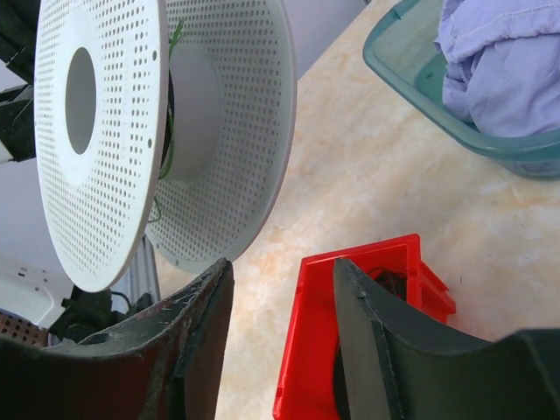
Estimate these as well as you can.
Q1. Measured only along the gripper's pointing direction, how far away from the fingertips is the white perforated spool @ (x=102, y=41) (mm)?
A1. 87

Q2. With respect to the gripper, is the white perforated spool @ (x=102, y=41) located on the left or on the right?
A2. left

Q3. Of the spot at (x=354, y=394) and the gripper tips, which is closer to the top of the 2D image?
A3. the gripper tips

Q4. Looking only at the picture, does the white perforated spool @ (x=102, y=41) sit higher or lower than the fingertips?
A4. higher

